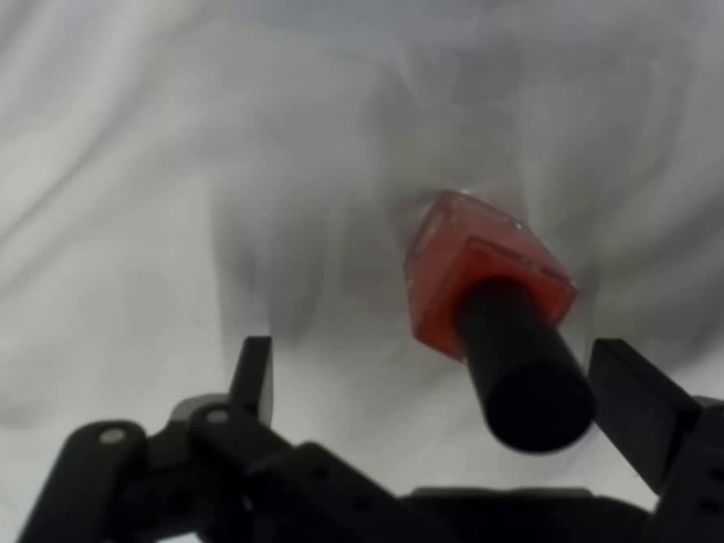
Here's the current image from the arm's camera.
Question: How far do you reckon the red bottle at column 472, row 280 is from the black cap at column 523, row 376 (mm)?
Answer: 34 millimetres.

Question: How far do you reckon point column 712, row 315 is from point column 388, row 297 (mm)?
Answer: 90 millimetres.

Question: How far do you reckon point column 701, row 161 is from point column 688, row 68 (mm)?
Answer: 24 millimetres.

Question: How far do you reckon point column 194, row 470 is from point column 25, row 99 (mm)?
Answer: 109 millimetres.

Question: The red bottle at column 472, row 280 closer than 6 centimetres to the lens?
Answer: No.

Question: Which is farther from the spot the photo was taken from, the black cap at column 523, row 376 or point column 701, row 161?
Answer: Point column 701, row 161.

